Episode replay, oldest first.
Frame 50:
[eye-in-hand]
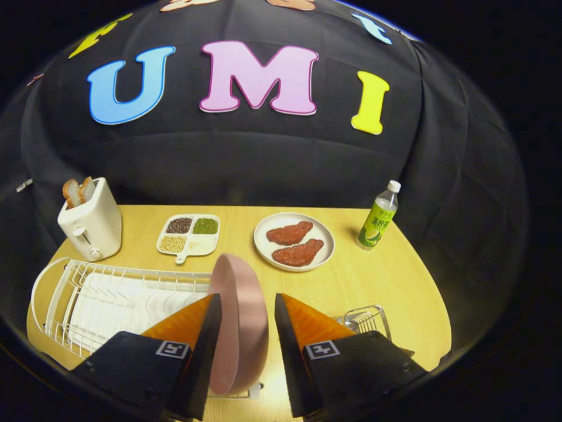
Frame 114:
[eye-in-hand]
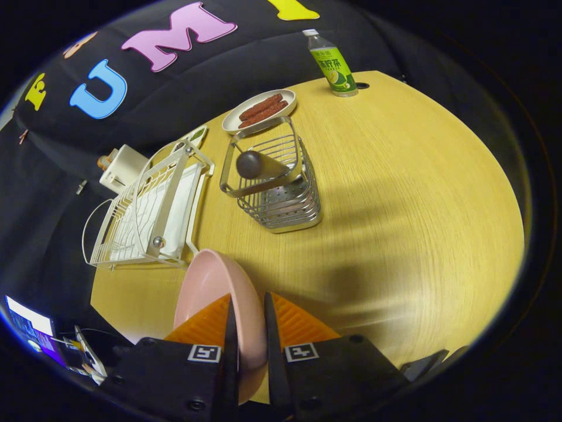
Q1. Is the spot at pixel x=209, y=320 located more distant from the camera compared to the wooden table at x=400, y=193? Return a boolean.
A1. false

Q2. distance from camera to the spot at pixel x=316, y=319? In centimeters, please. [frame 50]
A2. Depth: 9.9 cm.

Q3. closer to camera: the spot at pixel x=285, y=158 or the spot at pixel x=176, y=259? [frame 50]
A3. The spot at pixel x=176, y=259 is closest.

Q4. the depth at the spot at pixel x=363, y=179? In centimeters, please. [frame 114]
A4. 23.0 cm.

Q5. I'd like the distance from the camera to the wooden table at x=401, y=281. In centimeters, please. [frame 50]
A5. Its depth is about 38.5 cm.

